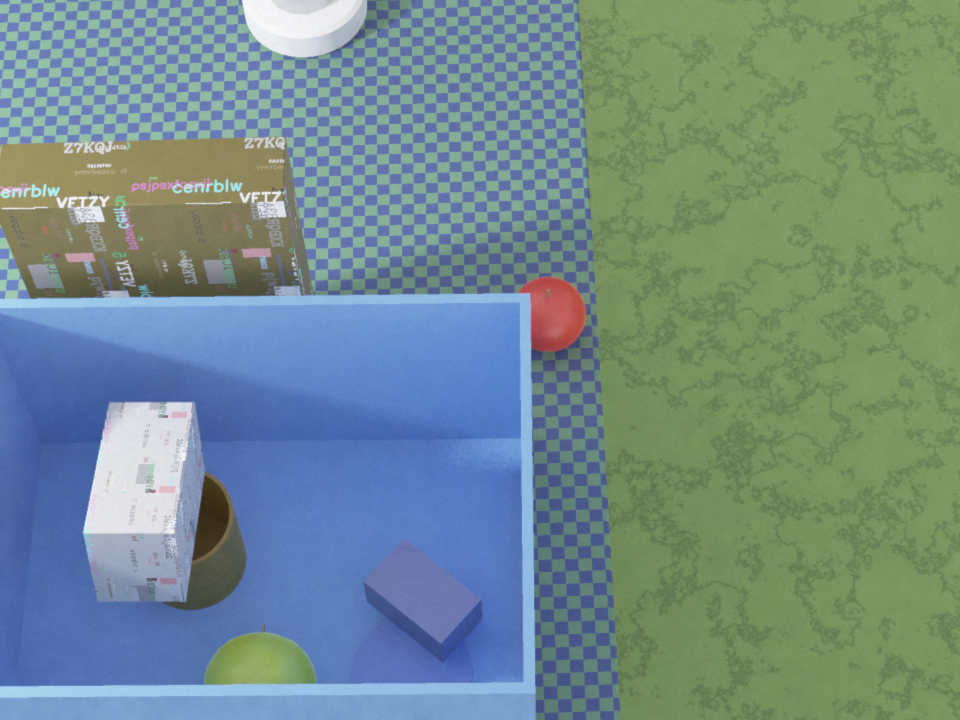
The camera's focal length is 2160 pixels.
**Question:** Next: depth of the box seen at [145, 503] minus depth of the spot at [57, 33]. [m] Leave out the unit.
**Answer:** -0.43

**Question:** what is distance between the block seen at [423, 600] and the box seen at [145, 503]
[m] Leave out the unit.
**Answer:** 0.24

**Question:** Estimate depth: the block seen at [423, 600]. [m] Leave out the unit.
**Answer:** 1.62

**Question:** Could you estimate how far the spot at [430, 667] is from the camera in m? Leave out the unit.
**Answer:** 1.64

